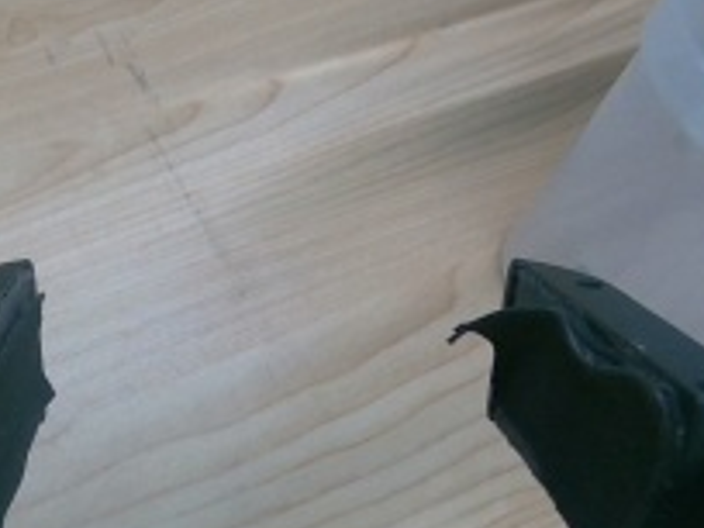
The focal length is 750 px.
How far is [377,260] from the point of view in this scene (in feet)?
0.832

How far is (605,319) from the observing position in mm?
96

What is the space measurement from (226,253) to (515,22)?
0.171m

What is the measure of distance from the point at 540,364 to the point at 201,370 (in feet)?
0.440

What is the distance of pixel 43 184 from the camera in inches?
9.35

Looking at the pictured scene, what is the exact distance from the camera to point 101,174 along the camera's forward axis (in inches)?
9.67

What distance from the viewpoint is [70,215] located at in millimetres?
234

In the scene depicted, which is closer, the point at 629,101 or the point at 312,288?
the point at 629,101

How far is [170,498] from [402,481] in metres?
0.066

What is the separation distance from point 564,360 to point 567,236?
141 mm

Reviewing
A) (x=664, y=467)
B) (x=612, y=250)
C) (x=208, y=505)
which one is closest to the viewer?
(x=664, y=467)

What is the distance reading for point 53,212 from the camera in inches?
9.16

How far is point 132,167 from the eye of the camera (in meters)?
0.250

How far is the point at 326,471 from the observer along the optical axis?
0.690 feet

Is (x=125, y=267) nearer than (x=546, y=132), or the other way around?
(x=125, y=267)

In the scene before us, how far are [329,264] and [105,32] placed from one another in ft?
0.417

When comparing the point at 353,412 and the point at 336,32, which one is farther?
the point at 336,32

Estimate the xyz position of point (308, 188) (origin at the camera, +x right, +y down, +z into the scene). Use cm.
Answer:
(-1.6, -2.6, 26.3)

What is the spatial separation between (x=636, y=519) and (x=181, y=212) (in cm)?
18.7

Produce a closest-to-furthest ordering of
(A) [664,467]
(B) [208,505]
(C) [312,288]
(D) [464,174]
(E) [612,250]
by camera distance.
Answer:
1. (A) [664,467]
2. (B) [208,505]
3. (E) [612,250]
4. (C) [312,288]
5. (D) [464,174]

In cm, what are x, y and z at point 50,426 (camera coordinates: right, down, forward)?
(-8.4, 4.5, 19.6)

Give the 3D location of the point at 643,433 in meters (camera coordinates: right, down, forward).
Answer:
(0.030, 0.018, 0.084)

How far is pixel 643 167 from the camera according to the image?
0.658 feet
